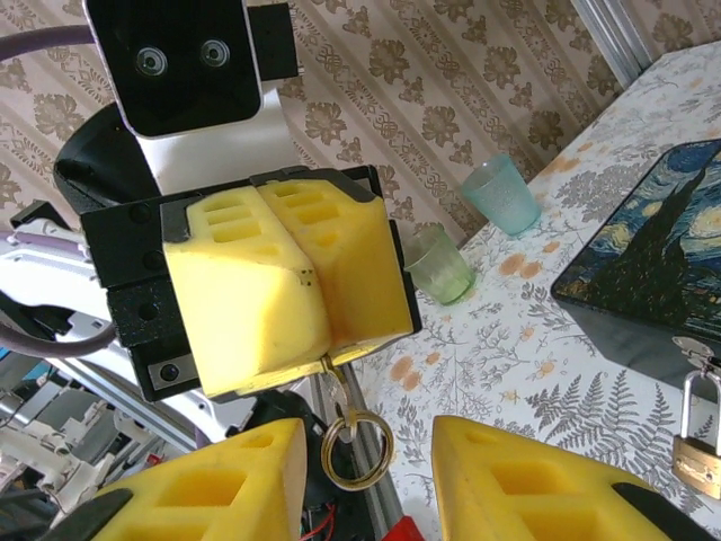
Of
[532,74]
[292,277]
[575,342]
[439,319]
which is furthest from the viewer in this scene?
[532,74]

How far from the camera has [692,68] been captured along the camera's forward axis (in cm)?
61.0

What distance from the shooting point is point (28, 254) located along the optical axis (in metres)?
0.34

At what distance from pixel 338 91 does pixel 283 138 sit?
0.58 meters

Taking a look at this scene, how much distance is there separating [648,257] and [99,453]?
133.4 cm

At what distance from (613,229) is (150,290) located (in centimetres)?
34.9

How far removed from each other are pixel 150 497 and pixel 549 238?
1.889 ft

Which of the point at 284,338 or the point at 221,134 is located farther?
the point at 221,134

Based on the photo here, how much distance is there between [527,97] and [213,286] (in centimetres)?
80.3

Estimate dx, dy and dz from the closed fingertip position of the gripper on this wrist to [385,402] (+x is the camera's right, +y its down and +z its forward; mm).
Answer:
(27, 134, 470)

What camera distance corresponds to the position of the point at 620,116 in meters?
0.66

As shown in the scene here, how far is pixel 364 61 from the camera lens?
2.279ft

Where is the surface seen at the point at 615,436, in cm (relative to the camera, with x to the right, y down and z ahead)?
(18.8, 12.4, 32.4)

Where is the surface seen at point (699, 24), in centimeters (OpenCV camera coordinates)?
(49.0, -35.9, 63.7)

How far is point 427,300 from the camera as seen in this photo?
67.8cm

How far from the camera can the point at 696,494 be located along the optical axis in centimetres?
26.5

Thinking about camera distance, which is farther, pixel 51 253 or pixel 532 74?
pixel 532 74

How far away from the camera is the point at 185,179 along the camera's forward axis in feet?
0.53

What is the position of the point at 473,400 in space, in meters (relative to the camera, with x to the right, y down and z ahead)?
(0.114, 0.136, 0.456)

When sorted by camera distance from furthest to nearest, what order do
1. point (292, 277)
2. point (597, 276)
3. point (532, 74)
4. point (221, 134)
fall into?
point (532, 74)
point (597, 276)
point (221, 134)
point (292, 277)

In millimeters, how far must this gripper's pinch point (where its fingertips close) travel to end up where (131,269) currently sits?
90

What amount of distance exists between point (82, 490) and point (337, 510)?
37.66 inches

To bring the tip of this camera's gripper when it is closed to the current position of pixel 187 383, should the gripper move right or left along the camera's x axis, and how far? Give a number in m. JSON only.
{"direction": "left", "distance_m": 0.061}

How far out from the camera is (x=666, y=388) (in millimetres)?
323

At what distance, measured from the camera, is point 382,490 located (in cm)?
45.6

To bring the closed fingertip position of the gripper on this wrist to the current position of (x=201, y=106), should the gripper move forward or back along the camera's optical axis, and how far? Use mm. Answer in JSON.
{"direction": "forward", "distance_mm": 44}

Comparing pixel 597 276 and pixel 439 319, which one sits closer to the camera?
pixel 597 276
